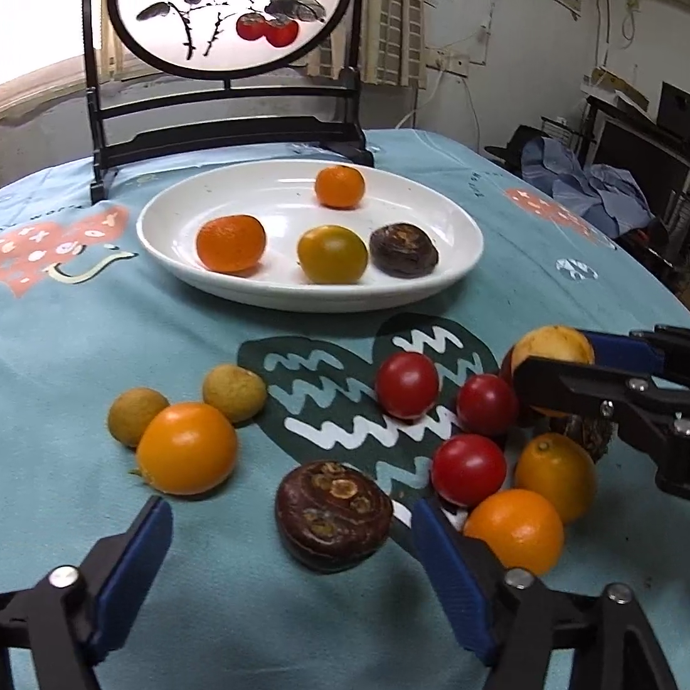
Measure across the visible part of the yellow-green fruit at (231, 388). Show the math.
True size ≈ 2.7 cm
Endpoints: (209, 372), (259, 410)
Size in the image = √((259 - 209)² + (410 - 372)²) = 63 px
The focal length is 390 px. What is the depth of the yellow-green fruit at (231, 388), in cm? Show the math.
Depth = focal length × true size / size in the image = 390 × 2.7 / 63 = 16.7 cm
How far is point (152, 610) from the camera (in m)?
0.115
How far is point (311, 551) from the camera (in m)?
0.114
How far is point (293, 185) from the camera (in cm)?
34.2
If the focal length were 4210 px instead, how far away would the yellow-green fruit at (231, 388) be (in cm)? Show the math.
Depth = focal length × true size / size in the image = 4210 × 2.7 / 63 = 180.4 cm
